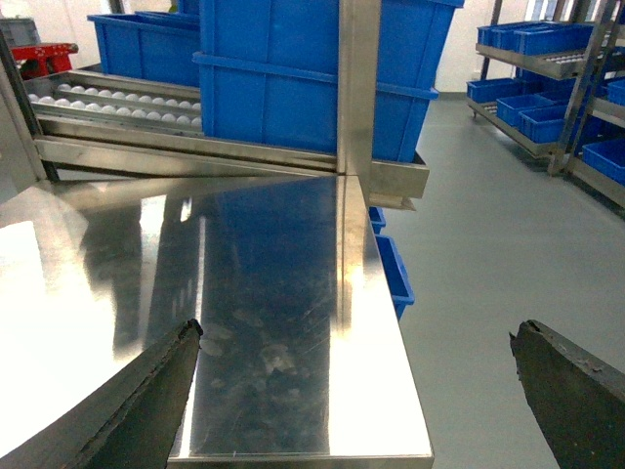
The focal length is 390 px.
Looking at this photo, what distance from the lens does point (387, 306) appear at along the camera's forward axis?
0.432 meters

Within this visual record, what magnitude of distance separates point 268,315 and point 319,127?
509 mm

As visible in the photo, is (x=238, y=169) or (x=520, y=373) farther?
(x=238, y=169)

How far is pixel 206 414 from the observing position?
0.312m

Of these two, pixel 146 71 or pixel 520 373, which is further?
pixel 146 71

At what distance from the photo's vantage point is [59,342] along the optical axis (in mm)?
382

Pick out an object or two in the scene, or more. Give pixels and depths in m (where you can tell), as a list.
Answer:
- steel table (284,294): 0.449 m
- smaller blue crate (391,269)

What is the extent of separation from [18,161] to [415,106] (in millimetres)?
773

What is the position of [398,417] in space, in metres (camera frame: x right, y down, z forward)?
(0.064, 0.139, 0.311)

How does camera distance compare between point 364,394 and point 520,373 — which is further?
point 364,394

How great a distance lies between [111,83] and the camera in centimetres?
113.7

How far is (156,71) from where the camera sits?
1.186m

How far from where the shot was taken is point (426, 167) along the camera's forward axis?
2.705 ft

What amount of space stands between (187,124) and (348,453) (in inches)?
34.36

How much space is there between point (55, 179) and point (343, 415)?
76.9 cm

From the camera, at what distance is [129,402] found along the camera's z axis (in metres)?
0.073

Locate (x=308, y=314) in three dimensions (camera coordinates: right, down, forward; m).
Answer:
(-0.012, 0.076, 0.419)

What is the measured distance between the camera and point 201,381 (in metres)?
0.341
